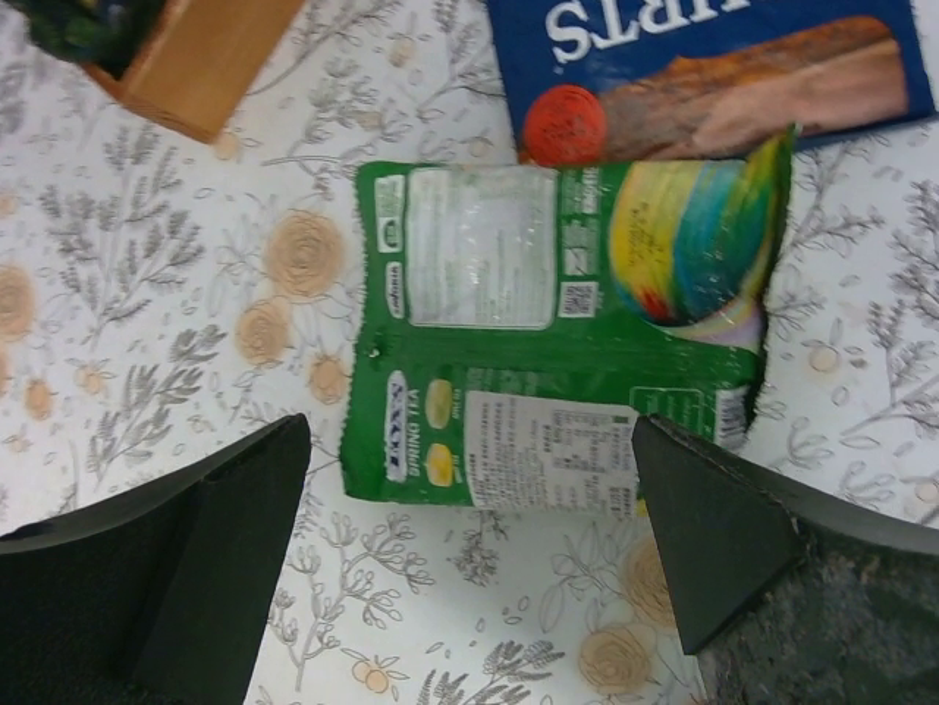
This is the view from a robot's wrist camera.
- tool tip to the green printed packet along axis: 6 cm
- the green printed packet left/right of gripper: Right
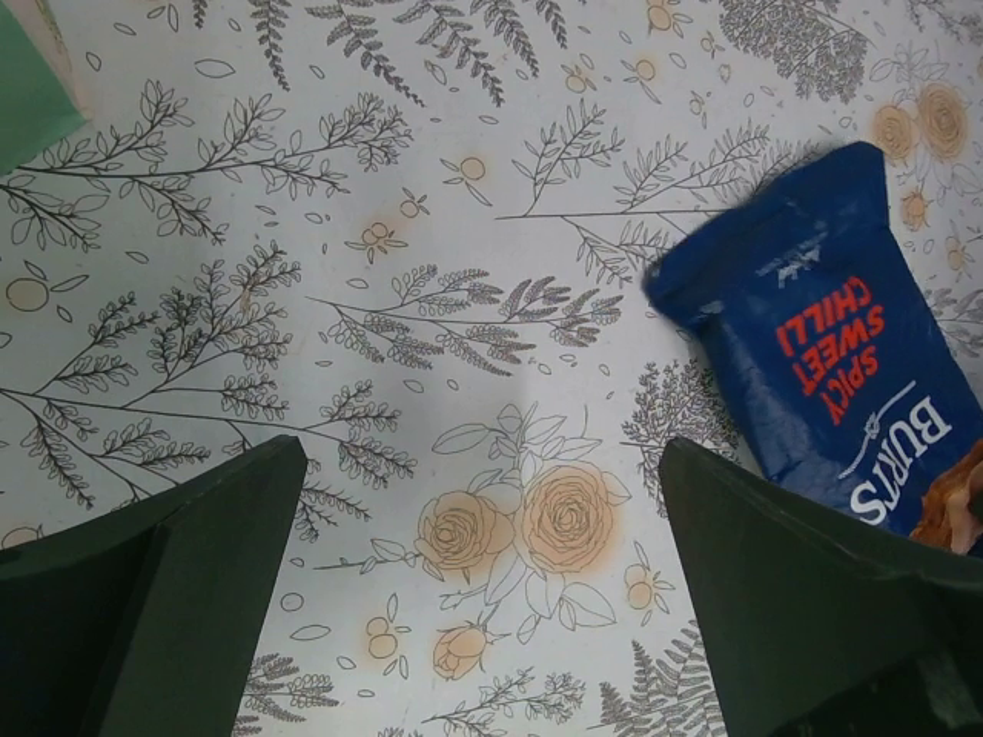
- tool tip to the green printed packet along axis: 6 cm
- the green printed packet left/right of gripper: Left
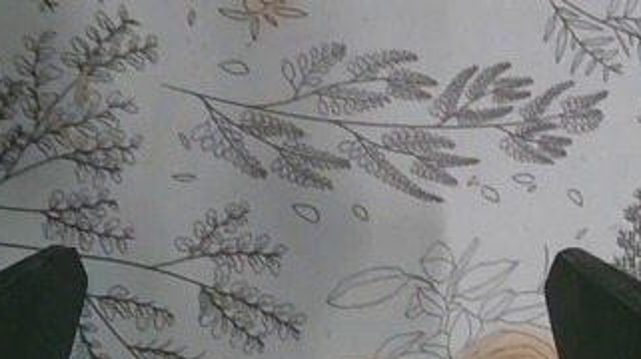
- tool tip to the flowery table cloth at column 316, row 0 along axis: 7 cm
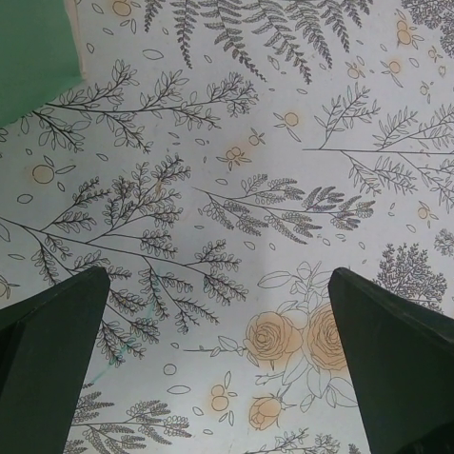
- tool tip to the flowery table cloth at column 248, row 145 along axis: 8 cm
